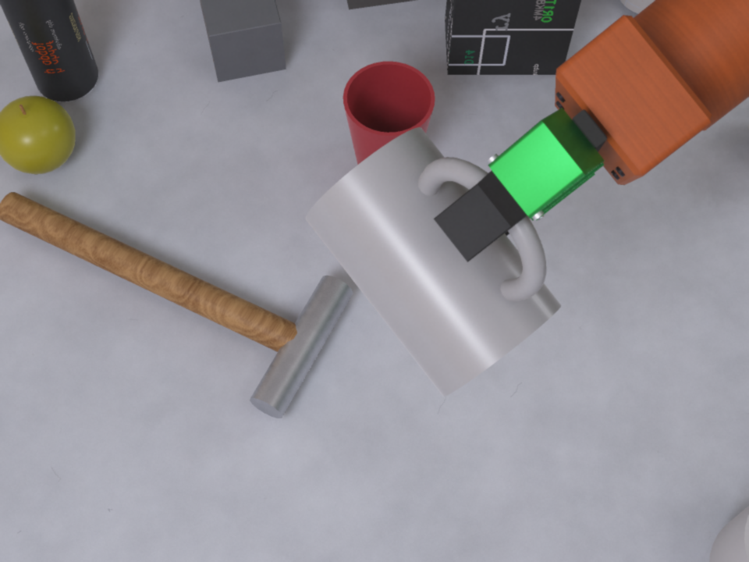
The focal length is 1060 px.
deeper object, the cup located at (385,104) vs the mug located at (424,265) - the cup
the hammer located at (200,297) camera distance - 30.9 in
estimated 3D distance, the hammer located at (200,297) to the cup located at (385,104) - 8.4 in
